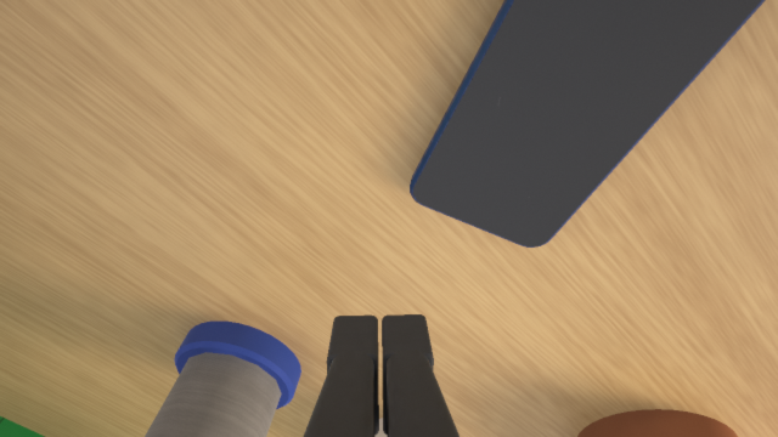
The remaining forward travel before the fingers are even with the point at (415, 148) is 0.120m.
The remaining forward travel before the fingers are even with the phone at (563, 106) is 0.091m.
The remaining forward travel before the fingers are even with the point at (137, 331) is 0.223m.
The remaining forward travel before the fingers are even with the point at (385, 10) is 0.100m.
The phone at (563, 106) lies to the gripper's right.
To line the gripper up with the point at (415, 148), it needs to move 0.017m to the right.
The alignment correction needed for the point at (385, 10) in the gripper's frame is 0.003m to the right and 0.081m up.
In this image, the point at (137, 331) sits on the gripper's left.
